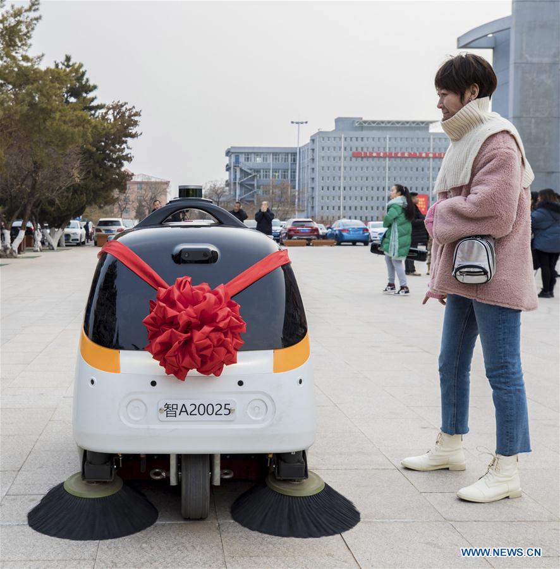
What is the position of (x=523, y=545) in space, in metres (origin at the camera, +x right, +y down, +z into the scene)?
(1.03, 1.11, 3.38)

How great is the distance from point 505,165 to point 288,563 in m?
2.04

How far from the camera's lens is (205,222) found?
430cm

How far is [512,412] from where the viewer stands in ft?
12.6

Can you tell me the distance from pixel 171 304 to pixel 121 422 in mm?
552

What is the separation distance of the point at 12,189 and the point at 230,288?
2927 cm

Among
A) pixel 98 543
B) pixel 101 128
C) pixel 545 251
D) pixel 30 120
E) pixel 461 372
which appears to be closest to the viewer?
pixel 98 543

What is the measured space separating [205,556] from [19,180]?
29834 millimetres

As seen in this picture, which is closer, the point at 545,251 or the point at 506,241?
the point at 506,241

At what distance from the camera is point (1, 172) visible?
2459cm

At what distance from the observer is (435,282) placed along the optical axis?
13.3ft

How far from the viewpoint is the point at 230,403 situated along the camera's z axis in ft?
11.1

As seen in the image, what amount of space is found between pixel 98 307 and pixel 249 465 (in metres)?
1.03

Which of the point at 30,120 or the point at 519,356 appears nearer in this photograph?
the point at 519,356

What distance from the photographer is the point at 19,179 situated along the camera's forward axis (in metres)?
30.9

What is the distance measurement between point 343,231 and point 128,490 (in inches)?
1629

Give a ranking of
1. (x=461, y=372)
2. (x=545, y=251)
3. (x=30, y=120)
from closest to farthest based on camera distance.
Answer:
(x=461, y=372) < (x=545, y=251) < (x=30, y=120)

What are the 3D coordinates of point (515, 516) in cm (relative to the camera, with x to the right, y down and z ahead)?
(110, 108, 371)

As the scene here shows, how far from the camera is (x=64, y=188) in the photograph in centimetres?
3444

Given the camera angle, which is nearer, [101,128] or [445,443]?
[445,443]

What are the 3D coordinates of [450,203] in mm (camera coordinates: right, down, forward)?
(830, -394, 3852)

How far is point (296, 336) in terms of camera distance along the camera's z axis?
3611 millimetres

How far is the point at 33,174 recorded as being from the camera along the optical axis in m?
29.2
